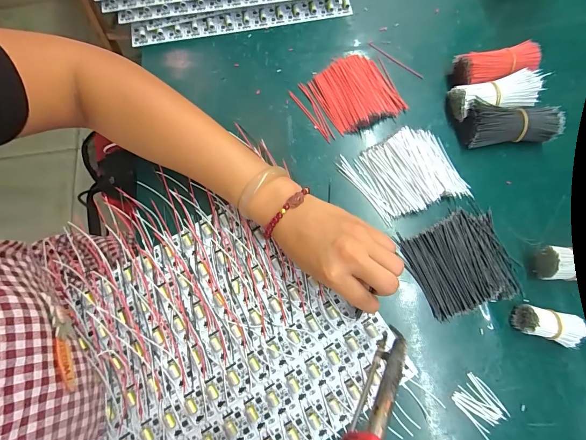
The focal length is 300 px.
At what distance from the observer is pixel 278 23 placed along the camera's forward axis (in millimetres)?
407

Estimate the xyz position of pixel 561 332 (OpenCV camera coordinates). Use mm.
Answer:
(243, 102, 276)

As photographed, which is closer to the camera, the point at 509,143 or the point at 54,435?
the point at 54,435

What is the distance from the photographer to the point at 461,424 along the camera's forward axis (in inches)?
11.05

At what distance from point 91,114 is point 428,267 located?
353mm

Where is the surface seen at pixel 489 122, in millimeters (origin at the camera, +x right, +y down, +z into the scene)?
(207, -103, 322)

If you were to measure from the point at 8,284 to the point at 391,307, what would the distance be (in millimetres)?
316

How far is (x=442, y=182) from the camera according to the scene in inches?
12.88

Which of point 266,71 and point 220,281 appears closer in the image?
point 220,281

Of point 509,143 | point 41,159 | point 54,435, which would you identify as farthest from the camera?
point 41,159

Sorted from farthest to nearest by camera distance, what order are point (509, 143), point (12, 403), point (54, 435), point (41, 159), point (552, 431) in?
point (41, 159) → point (509, 143) → point (552, 431) → point (54, 435) → point (12, 403)

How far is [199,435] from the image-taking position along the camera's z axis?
0.28 meters

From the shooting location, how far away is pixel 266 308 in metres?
0.31

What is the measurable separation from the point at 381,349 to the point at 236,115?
0.987 feet

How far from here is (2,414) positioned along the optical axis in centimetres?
17.7

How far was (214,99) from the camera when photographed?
37.8 cm

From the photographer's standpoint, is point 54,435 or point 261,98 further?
point 261,98

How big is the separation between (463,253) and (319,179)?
0.551 feet

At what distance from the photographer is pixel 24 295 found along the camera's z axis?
0.22 m

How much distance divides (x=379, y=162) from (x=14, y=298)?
13.20 inches

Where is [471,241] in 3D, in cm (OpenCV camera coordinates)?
(18.4, 2.2, 31.4)

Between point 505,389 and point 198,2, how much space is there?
0.55 m

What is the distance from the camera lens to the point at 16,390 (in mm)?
189
